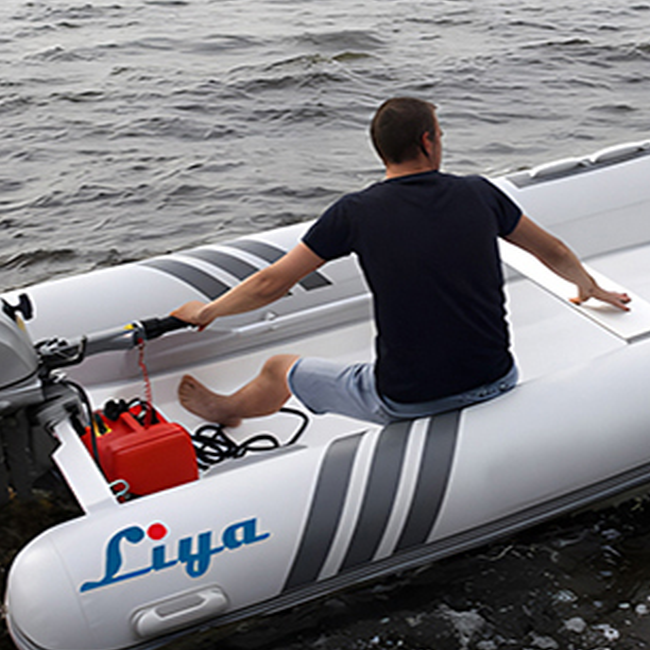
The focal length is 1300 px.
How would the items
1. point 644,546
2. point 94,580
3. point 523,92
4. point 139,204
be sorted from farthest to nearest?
1. point 523,92
2. point 139,204
3. point 644,546
4. point 94,580

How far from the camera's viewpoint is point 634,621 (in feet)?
11.1

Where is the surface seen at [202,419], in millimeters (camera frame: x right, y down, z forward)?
(-367, 285, 3967)

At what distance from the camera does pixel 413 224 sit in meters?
3.27

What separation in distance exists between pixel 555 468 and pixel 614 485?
24cm

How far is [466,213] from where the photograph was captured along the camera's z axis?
10.8 feet

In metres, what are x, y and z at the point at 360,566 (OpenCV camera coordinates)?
(0.09, 0.62, 3.38)

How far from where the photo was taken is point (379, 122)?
3247mm

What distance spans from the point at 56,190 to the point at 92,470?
322 cm

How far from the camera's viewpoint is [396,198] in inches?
129

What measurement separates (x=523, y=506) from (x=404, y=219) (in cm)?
87

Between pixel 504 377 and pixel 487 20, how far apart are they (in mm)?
5242

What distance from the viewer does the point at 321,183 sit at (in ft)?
20.7

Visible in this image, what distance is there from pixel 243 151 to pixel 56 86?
1461 millimetres

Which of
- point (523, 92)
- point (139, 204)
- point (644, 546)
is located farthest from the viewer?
point (523, 92)

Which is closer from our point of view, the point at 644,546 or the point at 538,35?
the point at 644,546

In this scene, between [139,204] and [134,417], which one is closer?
[134,417]

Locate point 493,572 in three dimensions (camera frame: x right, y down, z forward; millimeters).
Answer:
(468, 685, 3579)

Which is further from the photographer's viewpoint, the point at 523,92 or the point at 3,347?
the point at 523,92

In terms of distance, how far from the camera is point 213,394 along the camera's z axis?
3.96 m

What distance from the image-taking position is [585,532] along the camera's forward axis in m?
3.72

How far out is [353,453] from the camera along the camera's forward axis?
3.37 m

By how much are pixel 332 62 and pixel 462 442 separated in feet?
15.5
